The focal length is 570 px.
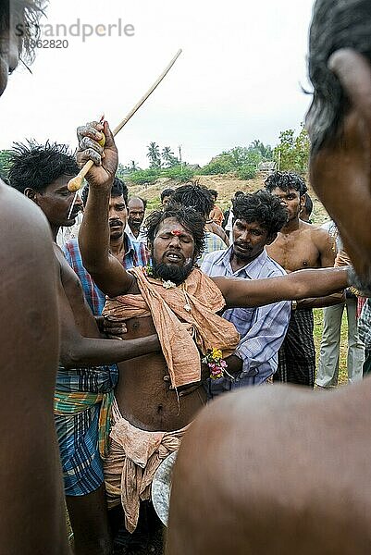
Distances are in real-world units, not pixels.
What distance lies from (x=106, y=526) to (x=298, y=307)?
6.93ft

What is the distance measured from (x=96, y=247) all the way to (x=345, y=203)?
6.76 ft

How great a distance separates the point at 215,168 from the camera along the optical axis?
40375 millimetres

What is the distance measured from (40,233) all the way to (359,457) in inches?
24.0

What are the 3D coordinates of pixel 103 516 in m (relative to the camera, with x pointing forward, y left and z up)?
(2.76, 0.40, -1.16)

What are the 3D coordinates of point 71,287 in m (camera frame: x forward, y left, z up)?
(2.66, 0.53, -0.05)

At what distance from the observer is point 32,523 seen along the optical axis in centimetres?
91

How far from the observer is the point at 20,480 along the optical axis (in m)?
0.89

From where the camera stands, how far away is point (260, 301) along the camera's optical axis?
3041 mm

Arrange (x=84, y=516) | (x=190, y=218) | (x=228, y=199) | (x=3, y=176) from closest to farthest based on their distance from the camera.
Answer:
(x=84, y=516), (x=190, y=218), (x=3, y=176), (x=228, y=199)

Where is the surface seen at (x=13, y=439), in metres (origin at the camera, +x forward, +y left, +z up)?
(0.88, 0.26, -0.25)

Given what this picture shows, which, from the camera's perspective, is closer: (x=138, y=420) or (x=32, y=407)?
(x=32, y=407)

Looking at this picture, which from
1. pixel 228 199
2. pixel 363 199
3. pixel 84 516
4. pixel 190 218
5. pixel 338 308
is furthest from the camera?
pixel 228 199

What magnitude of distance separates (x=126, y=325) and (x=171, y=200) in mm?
2163

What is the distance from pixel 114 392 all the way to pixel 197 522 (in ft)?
7.60

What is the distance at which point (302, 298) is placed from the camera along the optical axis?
3.09m

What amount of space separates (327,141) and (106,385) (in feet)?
7.57

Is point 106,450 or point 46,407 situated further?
point 106,450

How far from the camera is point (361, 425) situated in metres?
0.60

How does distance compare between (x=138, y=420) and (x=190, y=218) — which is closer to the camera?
(x=138, y=420)

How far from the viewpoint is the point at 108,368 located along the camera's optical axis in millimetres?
2885

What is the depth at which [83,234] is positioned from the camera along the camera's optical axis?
8.90ft

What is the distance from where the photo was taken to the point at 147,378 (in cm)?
286
